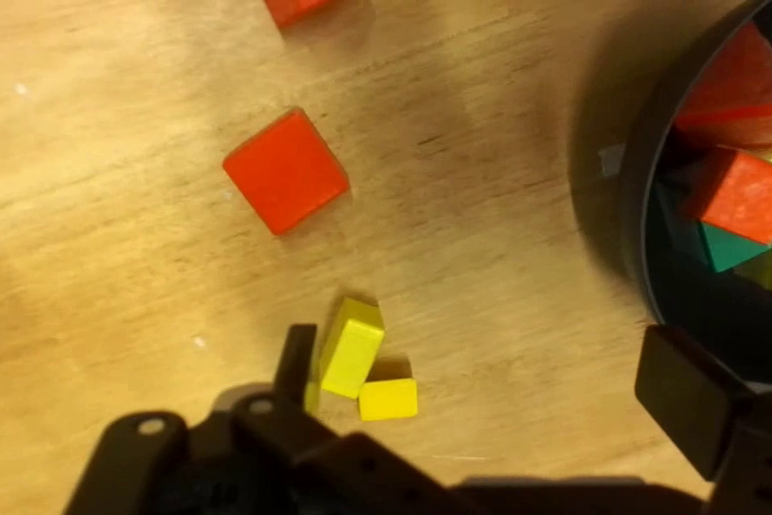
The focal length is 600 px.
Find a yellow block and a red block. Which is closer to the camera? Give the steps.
Yellow block: at (355, 335), depth: about 26.1 cm
Red block: at (746, 111), depth: about 22.7 cm
Depths: 22.7 < 26.1
Answer: red block
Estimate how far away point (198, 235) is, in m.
0.269
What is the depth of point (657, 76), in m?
0.263
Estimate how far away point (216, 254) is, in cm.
27.2
